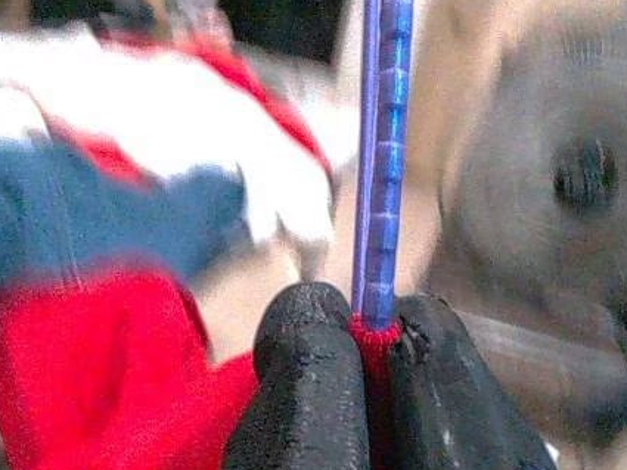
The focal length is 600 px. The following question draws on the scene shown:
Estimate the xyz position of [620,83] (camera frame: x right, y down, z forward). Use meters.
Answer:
(0.470, -0.231, 0.923)

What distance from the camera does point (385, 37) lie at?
0.288 feet

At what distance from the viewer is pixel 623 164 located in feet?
3.09

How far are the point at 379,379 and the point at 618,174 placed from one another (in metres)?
1.00

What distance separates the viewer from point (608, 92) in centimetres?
92.8

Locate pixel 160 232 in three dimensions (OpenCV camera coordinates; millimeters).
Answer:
(-122, -1, 477)

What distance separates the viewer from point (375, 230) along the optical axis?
0.09 m

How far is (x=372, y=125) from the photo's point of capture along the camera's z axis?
3.47 inches

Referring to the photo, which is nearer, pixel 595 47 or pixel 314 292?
pixel 314 292

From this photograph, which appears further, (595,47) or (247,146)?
(595,47)

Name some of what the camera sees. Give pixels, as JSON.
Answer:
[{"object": "blue hanger", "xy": [382, 130]}]

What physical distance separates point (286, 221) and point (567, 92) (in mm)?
535

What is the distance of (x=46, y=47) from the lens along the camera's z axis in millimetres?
736

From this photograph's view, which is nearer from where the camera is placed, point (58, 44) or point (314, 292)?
point (314, 292)

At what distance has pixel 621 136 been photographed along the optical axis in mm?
934

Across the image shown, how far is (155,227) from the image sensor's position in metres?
0.47

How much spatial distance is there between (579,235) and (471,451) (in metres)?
1.05

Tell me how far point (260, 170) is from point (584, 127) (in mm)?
573
